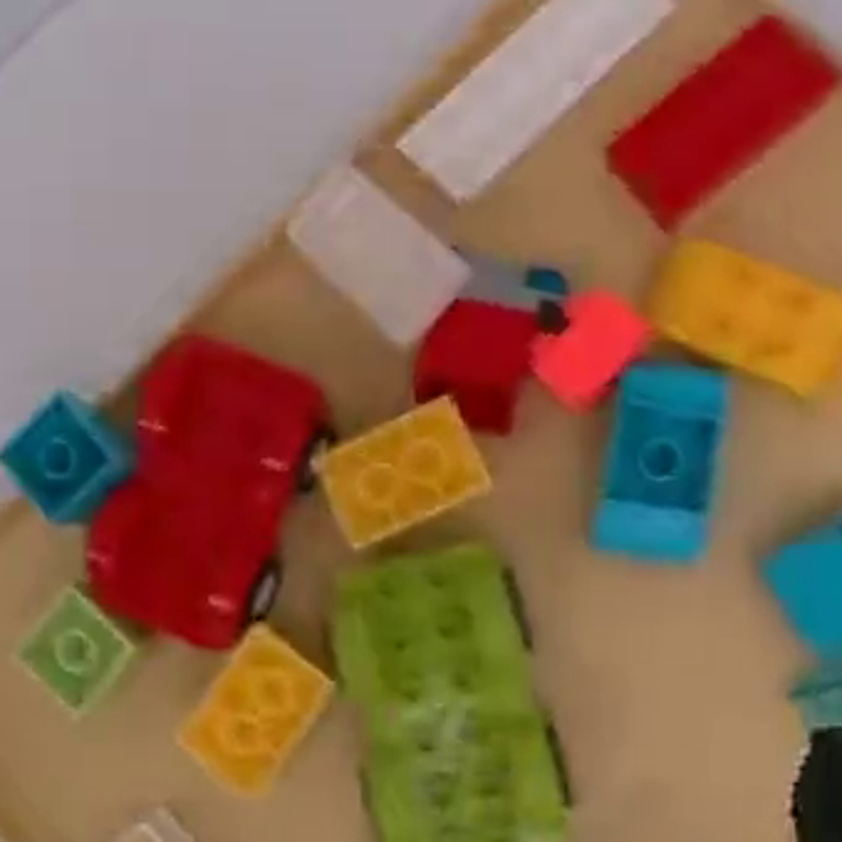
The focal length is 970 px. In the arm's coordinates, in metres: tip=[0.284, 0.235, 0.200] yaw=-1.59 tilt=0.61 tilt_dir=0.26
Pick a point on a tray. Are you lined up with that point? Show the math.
Tray: at (657, 689)
Where the gripper would land, going straight down: (462, 632)
Gap right in the image ≈ 0.060 m
Gap up in the image ≈ -0.020 m
Image right, in the arm's axes = (cos(yaw), sin(yaw)) = (cos(-1.59), sin(-1.59)) = (-0.019, -1.000)
Image up, in the arm's axes = (-sin(yaw), cos(yaw)) = (1.000, -0.019)
Move = gap right * image right + gap up * image up = 0.060 * (-0.019, -1.000) + (-0.020) * (1.000, -0.019) = (-0.021, -0.060) m
Goal = tip + move = (0.284, 0.235) + (-0.021, -0.060) = (0.263, 0.175) m
Distance to move = sqrt((-0.021)^2 + (-0.060)^2) = 0.064 m
Lined up (within 0.02 m)? 0.064 >= 0.02, so no
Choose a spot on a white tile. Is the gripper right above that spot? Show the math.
White tile: at (536, 73)
Where the gripper would land, going straight down: (462, 632)
Gap right in the image ≈ 0.029 m
Gap up in the image ≈ 0.183 m
Image right, in the arm's axes = (cos(yaw), sin(yaw)) = (cos(-1.59), sin(-1.59)) = (-0.019, -1.000)
Image up, in the arm's axes = (-sin(yaw), cos(yaw)) = (1.000, -0.019)
Move = gap right * image right + gap up * image up = 0.029 * (-0.019, -1.000) + 0.183 * (1.000, -0.019) = (0.182, -0.032) m
Goal = tip + move = (0.284, 0.235) + (0.182, -0.032) = (0.466, 0.203) m
Distance to move = sqrt(0.182^2 + (-0.032)^2) = 0.185 m
Lined up (within 0.02 m)? 0.185 >= 0.02, so no
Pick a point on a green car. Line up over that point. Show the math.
Green car: at (444, 704)
Where the gripper would land, going straight down: (462, 632)
Gap right in the image ≈ -0.006 m
Gap up in the image ≈ -0.023 m
Image right, in the arm's axes = (cos(yaw), sin(yaw)) = (cos(-1.59), sin(-1.59)) = (-0.019, -1.000)
Image up, in the arm's axes = (-sin(yaw), cos(yaw)) = (1.000, -0.019)
Move = gap right * image right + gap up * image up = -0.006 * (-0.019, -1.000) + (-0.023) * (1.000, -0.019) = (-0.023, 0.006) m
Goal = tip + move = (0.284, 0.235) + (-0.023, 0.006) = (0.261, 0.241) m
Distance to move = sqrt((-0.023)^2 + 0.006^2) = 0.024 m
Lined up already (within 0.02 m)? 0.024 >= 0.02, so no
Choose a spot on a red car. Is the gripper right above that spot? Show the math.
Red car: at (206, 486)
Where the gripper would land, going straight down: (462, 632)
Gap right in the image ≈ -0.081 m
Gap up in the image ≈ 0.045 m
Image right, in the arm's axes = (cos(yaw), sin(yaw)) = (cos(-1.59), sin(-1.59)) = (-0.019, -1.000)
Image up, in the arm's axes = (-sin(yaw), cos(yaw)) = (1.000, -0.019)
Move = gap right * image right + gap up * image up = -0.081 * (-0.019, -1.000) + 0.045 * (1.000, -0.019) = (0.047, 0.080) m
Goal = tip + move = (0.284, 0.235) + (0.047, 0.080) = (0.331, 0.315) m
Distance to move = sqrt(0.047^2 + 0.080^2) = 0.093 m
Lined up (within 0.02 m)? 0.093 >= 0.02, so no
